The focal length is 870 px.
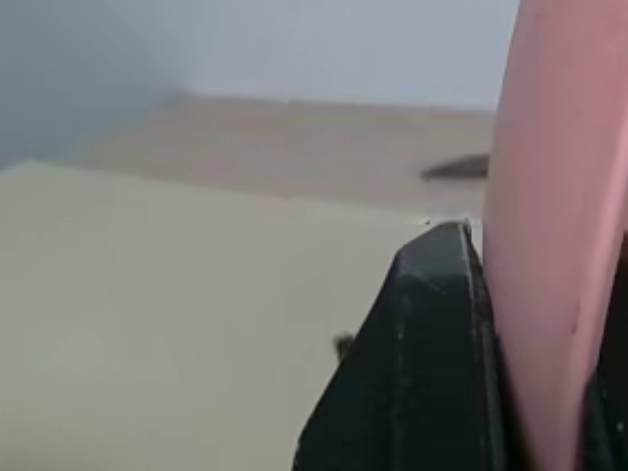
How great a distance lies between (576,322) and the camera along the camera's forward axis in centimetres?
6.2

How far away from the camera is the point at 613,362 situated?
0.063m

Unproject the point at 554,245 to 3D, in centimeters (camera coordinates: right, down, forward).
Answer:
(1.8, 0.1, 6.3)

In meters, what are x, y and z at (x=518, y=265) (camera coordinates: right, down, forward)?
(0.016, 0.002, 0.068)

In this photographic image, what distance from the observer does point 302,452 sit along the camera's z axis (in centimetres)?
6.4

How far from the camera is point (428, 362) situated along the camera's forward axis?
66 millimetres

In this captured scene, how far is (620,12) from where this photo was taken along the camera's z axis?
6.0cm

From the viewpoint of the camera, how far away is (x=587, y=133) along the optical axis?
0.061m

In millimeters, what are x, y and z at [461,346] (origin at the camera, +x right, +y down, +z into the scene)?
(11, 9, 67)

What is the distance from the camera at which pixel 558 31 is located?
0.217 ft

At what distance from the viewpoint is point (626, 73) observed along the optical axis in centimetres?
5.8

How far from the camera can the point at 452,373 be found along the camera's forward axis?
65 mm
